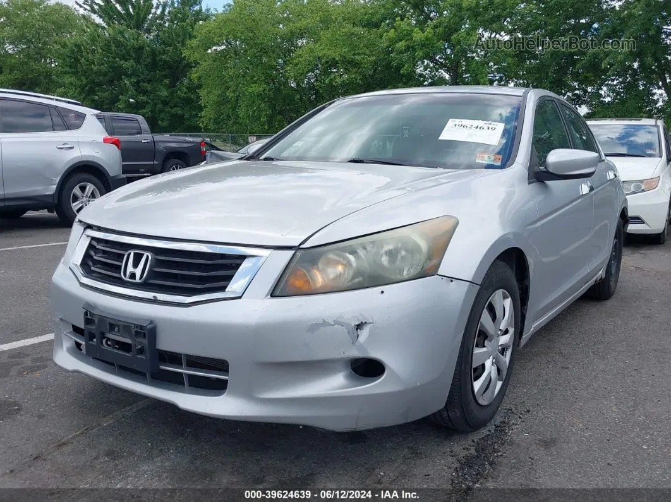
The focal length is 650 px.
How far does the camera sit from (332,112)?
13.4 ft

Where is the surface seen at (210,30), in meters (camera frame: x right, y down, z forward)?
(-7.45, -13.16, 38.81)

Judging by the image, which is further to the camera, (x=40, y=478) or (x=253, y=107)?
(x=253, y=107)

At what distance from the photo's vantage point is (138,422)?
282 cm

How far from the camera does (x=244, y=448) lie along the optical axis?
2600 mm

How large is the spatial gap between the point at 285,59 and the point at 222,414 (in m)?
39.5

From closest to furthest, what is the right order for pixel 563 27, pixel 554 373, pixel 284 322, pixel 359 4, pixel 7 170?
1. pixel 284 322
2. pixel 554 373
3. pixel 7 170
4. pixel 563 27
5. pixel 359 4

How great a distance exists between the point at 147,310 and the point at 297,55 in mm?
37425

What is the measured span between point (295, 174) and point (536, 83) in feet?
95.9

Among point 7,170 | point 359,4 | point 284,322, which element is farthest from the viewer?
point 359,4

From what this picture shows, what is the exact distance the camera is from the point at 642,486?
236 cm

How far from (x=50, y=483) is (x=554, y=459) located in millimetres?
1886

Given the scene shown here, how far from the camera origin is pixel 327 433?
2.75 metres

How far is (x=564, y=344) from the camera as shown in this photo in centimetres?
402

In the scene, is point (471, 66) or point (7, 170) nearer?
point (7, 170)

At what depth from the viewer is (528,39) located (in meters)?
30.0

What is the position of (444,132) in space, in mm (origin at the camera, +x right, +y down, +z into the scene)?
(579, -631, 3455)

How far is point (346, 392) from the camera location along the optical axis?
7.26 feet

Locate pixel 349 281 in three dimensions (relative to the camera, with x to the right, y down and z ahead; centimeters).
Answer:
(5, 11, 224)

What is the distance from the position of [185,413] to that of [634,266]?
537 centimetres

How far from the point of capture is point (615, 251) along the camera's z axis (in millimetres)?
5039

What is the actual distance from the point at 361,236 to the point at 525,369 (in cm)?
172

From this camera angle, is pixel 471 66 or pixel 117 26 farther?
pixel 117 26
